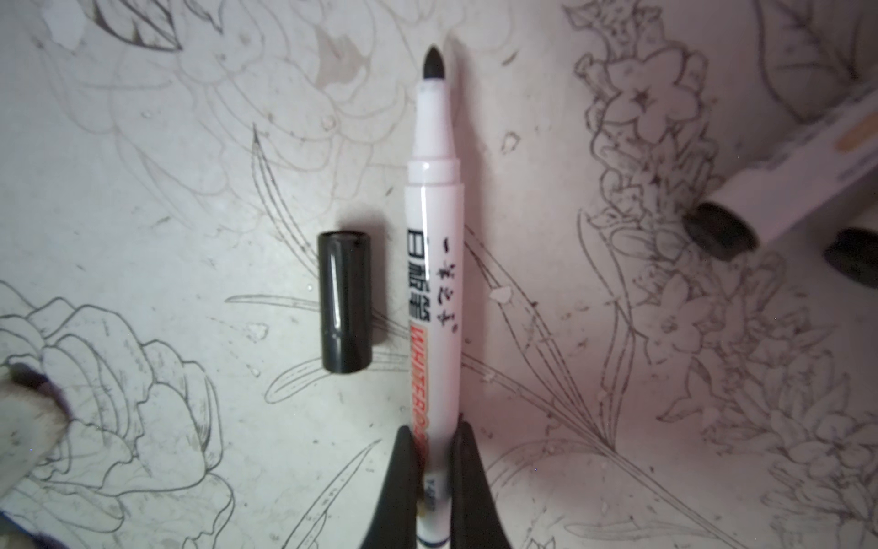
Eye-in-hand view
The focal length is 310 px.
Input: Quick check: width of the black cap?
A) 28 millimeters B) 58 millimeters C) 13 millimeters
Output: C
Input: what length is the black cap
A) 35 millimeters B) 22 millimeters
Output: A
